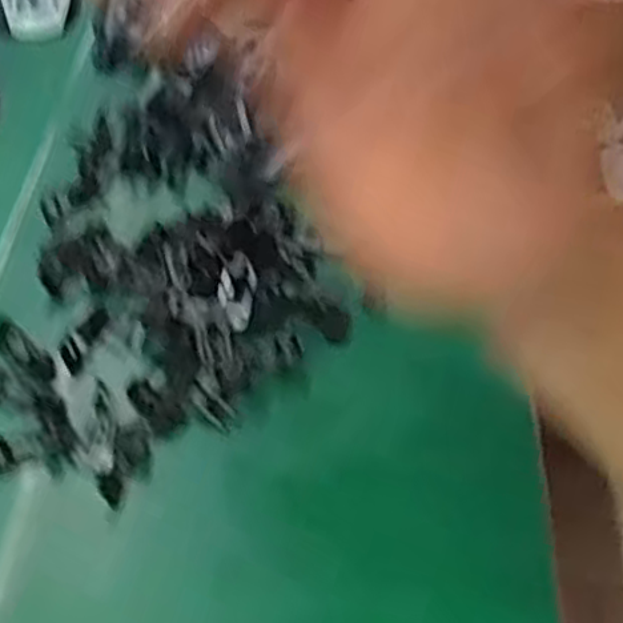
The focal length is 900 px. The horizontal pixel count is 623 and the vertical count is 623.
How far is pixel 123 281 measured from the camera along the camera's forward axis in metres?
0.487

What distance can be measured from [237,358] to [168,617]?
0.453 ft

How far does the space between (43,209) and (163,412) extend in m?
0.152

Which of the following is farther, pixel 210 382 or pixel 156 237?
pixel 156 237

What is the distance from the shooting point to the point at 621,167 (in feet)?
4.242

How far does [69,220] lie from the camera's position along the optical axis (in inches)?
20.60

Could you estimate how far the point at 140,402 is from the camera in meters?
0.443

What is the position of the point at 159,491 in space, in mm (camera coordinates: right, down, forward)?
(-72, 86, 424)

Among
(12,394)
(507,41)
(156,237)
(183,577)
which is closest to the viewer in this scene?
(183,577)

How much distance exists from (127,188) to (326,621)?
293 mm

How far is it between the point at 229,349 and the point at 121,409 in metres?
0.065

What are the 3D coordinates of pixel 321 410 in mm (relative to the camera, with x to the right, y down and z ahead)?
(5, 50, 456)

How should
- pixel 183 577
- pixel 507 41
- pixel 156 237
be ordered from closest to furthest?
1. pixel 183 577
2. pixel 156 237
3. pixel 507 41

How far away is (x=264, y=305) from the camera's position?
19.02 inches

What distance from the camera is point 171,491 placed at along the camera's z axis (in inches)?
16.71

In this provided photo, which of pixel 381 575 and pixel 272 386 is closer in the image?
pixel 381 575

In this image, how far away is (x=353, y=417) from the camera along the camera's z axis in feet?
1.486

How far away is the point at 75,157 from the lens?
536 mm

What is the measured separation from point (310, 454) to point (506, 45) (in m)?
0.918

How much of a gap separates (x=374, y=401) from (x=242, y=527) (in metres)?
0.092

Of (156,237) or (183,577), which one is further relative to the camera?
(156,237)

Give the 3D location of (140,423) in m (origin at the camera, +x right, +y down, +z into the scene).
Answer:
(-0.083, 0.055, 0.436)

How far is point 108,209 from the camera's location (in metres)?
0.544
